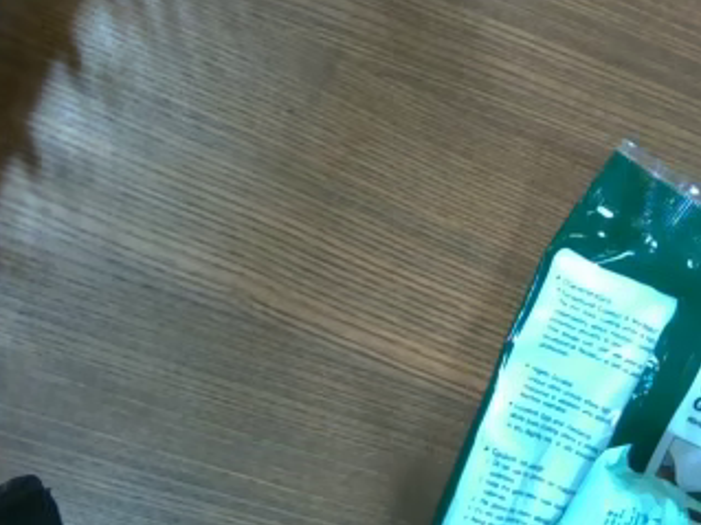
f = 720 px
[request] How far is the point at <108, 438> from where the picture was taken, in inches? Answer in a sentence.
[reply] The distance from the camera to the point at <108, 438> is 10.6 inches.
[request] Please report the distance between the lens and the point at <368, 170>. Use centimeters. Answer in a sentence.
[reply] The range from the camera to the point at <368, 170> is 27.0 centimeters.
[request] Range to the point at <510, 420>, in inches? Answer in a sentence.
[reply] The range from the camera to the point at <510, 420> is 10.0 inches.
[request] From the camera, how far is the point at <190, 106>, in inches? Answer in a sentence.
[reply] The point at <190, 106> appears at a camera distance of 10.6 inches.
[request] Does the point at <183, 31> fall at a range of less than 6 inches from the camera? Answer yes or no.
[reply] No
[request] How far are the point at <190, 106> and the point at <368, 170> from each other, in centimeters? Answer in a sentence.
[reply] Going straight from the point at <190, 106> to the point at <368, 170> covers 6.7 centimeters.
